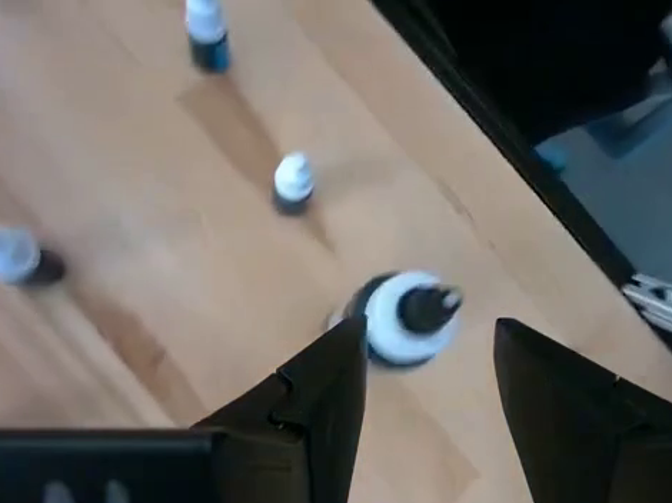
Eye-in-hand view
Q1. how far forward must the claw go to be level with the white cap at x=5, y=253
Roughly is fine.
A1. about 6 centimetres

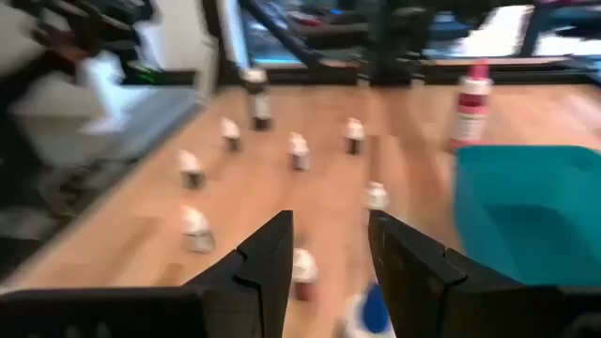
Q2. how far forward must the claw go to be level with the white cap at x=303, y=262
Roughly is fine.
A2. about 10 centimetres

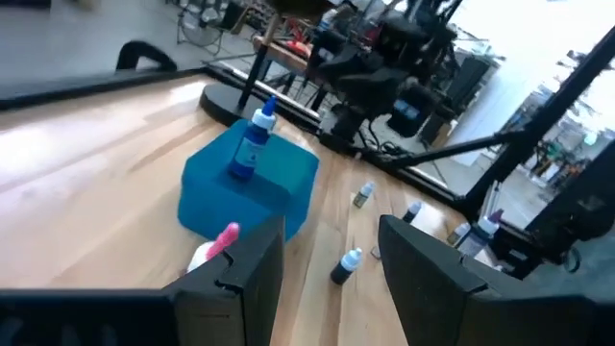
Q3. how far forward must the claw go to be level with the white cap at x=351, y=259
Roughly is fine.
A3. about 19 centimetres

